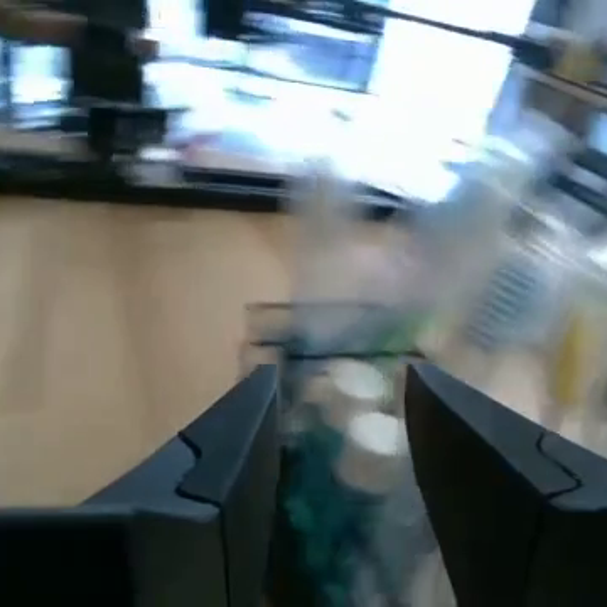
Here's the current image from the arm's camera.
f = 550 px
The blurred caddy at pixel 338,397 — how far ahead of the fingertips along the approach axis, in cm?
9.0
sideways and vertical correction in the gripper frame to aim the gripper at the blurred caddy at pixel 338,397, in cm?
right by 0.4; down by 5.5
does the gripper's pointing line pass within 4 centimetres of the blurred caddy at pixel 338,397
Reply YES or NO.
NO
